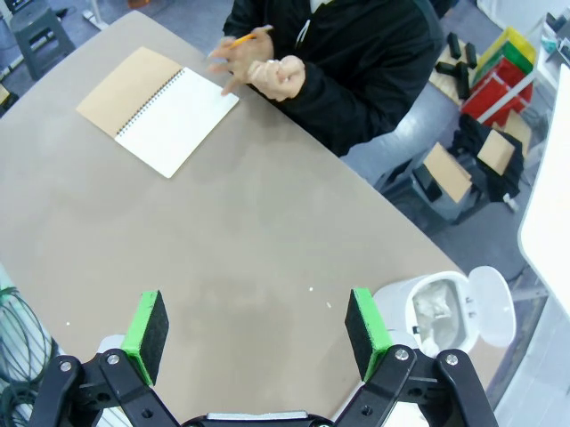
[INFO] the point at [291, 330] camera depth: 499 millimetres
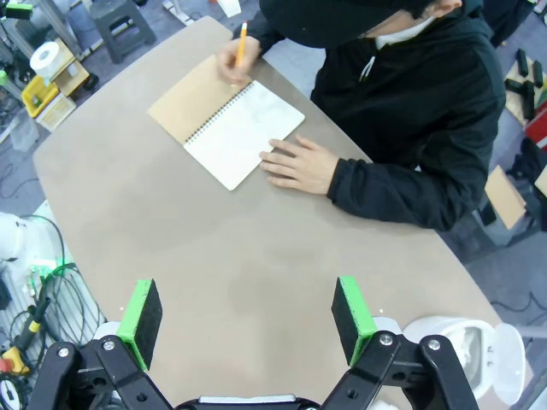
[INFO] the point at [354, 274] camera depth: 523 millimetres
